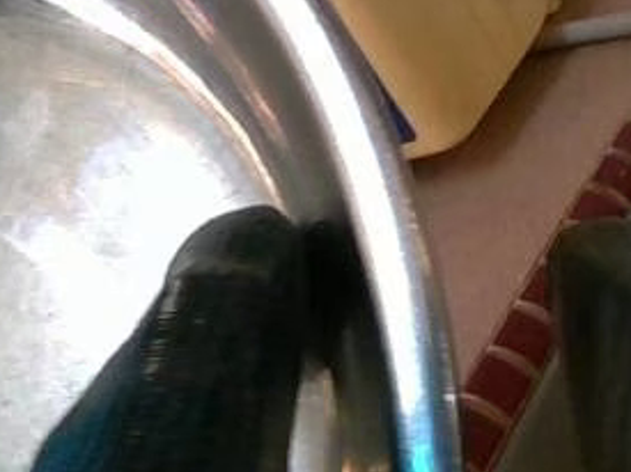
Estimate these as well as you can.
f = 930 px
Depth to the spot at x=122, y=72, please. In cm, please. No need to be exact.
About 13 cm
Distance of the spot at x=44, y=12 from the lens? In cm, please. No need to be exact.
About 13 cm
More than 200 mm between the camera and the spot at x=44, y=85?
No
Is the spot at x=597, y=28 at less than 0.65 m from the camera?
Yes
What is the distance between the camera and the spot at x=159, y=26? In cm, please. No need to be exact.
About 12 cm
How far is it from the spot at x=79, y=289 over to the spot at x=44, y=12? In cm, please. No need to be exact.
About 4 cm
